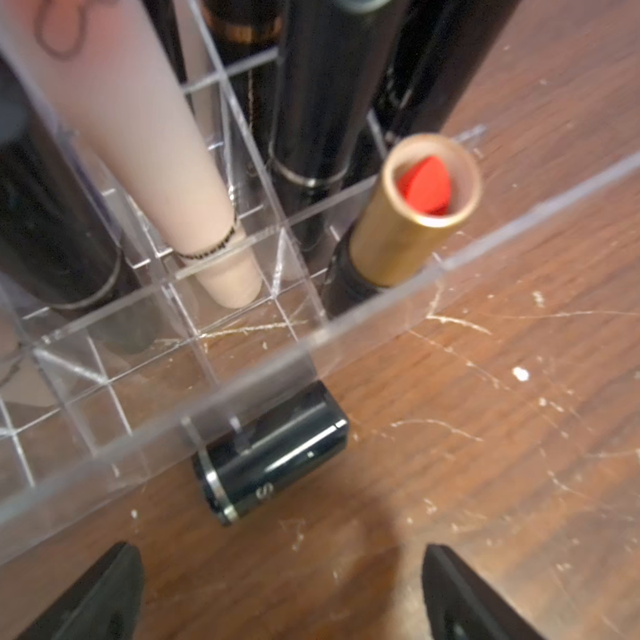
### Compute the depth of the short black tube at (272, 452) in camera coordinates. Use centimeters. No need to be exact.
The short black tube at (272, 452) sits 10 cm from the camera.

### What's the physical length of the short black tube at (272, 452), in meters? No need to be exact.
End to end, the short black tube at (272, 452) spans about 0.04 m.

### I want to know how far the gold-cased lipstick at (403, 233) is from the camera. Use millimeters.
The estimated depth of the gold-cased lipstick at (403, 233) from the camera is 67 mm.

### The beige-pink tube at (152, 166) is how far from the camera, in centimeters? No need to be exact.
Seen from the camera, the beige-pink tube at (152, 166) lies at a depth of 7 cm.

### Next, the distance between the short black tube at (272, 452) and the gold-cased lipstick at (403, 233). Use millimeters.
The distance from the short black tube at (272, 452) to the gold-cased lipstick at (403, 233) is 60 mm.

